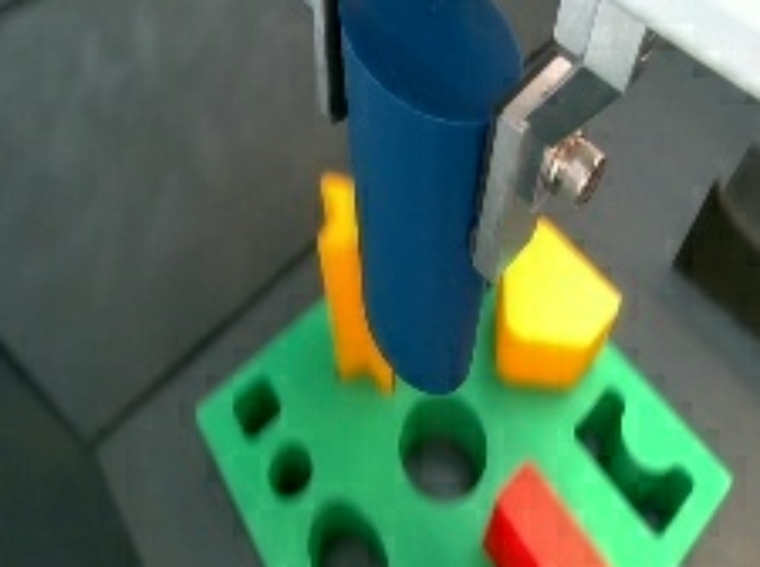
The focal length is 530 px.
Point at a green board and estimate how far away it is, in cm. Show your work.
Position in the image: (305, 457)
Opposite edges: (234, 496), (721, 496)
Size in pixels = 721 − 234 = 487 px
Actual size ≈ 27.8 cm
Depth = focal length × actual size / size in pixels = 530 × 27.8 / 487 = 30.3 cm
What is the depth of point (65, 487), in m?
0.321
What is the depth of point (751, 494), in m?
0.345
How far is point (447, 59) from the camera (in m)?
0.129
